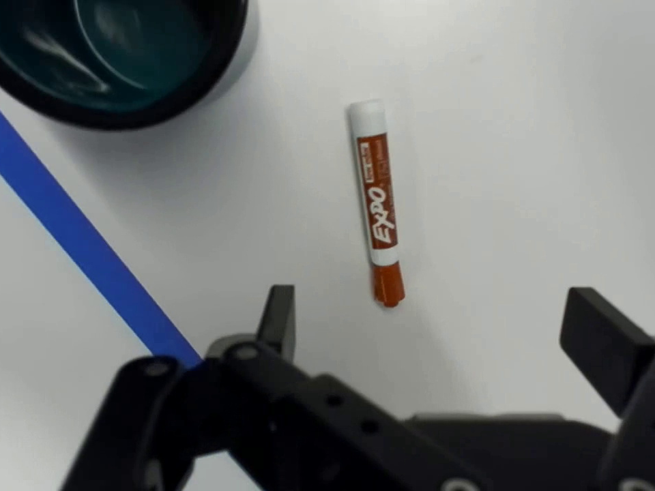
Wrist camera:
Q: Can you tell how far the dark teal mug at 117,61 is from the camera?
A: approx. 249 millimetres
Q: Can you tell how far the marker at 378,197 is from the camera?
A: approx. 277 millimetres
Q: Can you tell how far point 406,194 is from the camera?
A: approx. 288 millimetres
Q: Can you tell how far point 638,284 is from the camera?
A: approx. 309 millimetres
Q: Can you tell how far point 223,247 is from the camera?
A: approx. 292 millimetres
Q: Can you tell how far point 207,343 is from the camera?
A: approx. 309 millimetres
